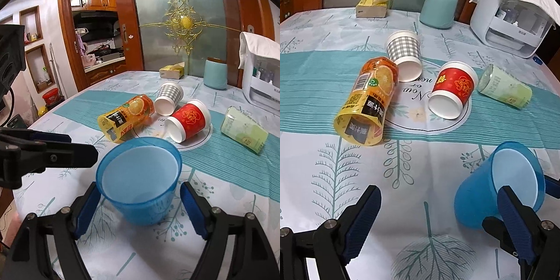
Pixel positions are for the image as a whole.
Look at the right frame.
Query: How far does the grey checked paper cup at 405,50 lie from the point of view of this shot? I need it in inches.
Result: Close to 10.7 inches.
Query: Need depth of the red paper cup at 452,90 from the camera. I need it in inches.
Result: Its depth is about 9.8 inches.
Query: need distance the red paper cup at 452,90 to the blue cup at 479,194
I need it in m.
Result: Looks like 0.157 metres.
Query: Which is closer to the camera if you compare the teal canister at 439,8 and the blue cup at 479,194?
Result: The closer one is the blue cup.
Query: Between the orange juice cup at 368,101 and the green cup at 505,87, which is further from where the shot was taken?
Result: The green cup is further away.
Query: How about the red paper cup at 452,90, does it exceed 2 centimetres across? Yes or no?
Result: Yes
